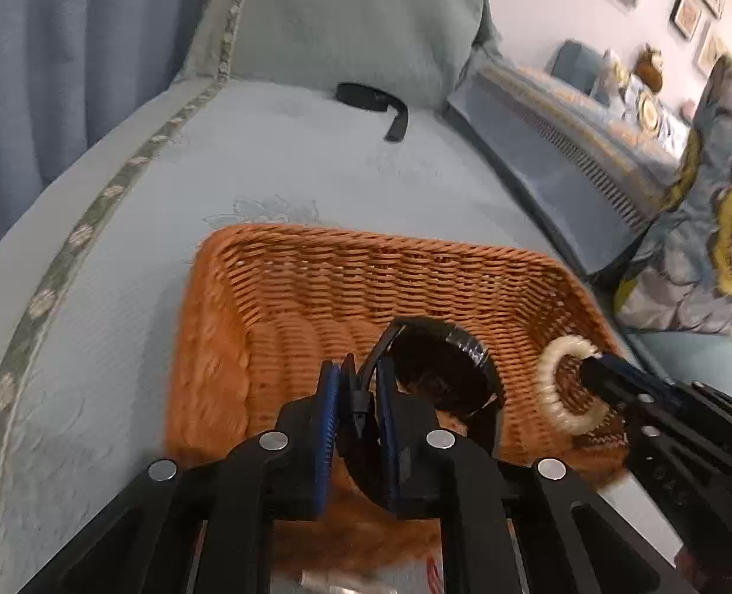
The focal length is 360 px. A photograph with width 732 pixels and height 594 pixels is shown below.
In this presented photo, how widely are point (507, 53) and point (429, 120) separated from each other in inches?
22.15

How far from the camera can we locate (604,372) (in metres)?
0.155

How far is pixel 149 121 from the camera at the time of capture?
485 mm

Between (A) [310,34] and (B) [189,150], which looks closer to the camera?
(B) [189,150]

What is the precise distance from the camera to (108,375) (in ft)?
0.602

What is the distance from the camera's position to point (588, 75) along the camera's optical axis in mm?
897

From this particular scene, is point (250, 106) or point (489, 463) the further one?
point (250, 106)

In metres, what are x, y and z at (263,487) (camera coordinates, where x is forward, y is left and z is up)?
(0.064, 0.020, -0.039)

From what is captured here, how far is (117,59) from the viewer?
1.432 feet

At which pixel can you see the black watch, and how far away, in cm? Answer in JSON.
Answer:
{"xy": [444, 372], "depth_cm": 13.4}

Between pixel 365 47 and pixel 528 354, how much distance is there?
881 mm

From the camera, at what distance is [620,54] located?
94.9cm

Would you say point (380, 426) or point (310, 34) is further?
point (310, 34)

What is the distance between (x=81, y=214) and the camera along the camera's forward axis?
27.8 centimetres

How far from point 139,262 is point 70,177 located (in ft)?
0.793

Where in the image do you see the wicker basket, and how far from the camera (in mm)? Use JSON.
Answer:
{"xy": [300, 270], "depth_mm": 234}

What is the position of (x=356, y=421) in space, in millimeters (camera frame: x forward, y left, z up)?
(109, 3, -39)

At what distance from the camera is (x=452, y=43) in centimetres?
80.8

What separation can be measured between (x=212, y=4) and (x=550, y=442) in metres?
1.099
